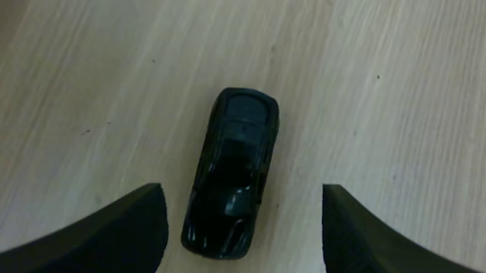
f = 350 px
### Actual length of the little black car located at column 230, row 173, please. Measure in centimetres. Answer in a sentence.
The object referred to as the little black car located at column 230, row 173 is roughly 6.6 centimeters long.

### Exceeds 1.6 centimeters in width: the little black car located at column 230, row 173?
yep

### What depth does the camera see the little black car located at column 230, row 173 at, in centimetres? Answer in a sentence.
The camera is separated from the little black car located at column 230, row 173 by 13.3 centimeters.

